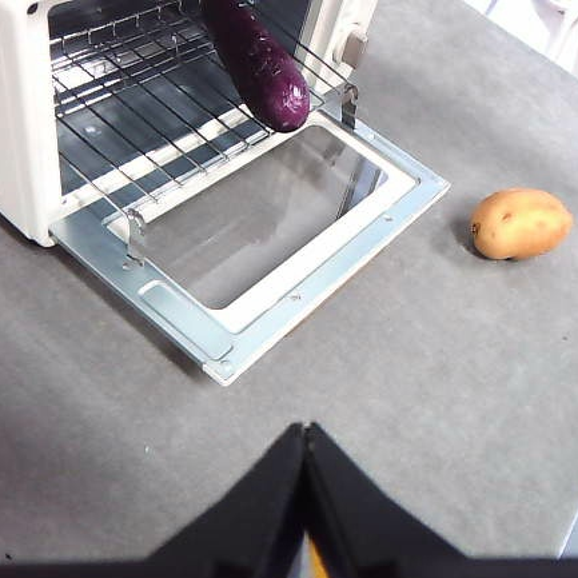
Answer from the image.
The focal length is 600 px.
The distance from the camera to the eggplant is 422 millimetres.
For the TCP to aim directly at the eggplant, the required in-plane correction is 28 millimetres left and 84 millimetres up.
